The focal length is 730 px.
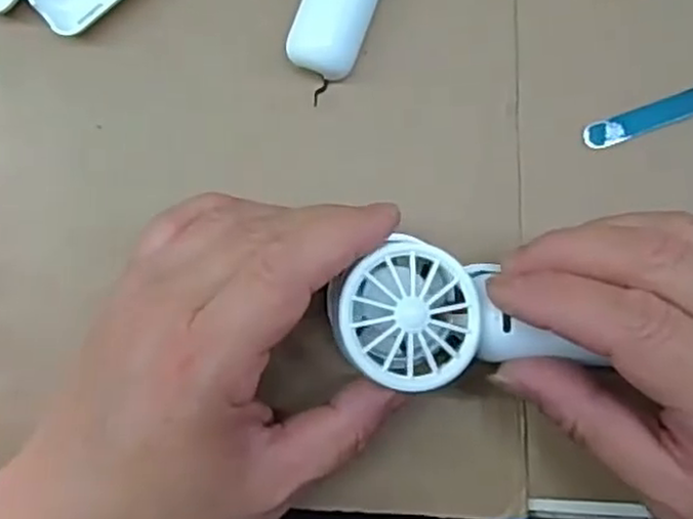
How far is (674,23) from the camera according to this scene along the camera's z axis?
313 millimetres

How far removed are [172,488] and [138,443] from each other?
1.7cm

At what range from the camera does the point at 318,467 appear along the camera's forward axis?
0.831 ft

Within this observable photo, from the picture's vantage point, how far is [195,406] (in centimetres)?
22.1

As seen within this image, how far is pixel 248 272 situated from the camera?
0.229 metres

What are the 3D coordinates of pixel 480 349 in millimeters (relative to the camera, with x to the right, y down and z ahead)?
(43, 27, 255)

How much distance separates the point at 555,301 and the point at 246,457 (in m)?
0.106

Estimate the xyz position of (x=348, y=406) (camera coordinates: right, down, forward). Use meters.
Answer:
(-0.001, 0.047, 0.257)

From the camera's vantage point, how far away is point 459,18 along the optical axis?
0.301m

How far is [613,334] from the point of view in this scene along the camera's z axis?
22.1 centimetres

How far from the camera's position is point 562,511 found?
296 millimetres

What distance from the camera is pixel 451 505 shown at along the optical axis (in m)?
0.298

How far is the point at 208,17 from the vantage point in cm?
29.3

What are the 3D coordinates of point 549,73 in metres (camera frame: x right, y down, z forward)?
(0.084, -0.079, 0.304)

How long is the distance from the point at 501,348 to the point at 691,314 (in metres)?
0.059
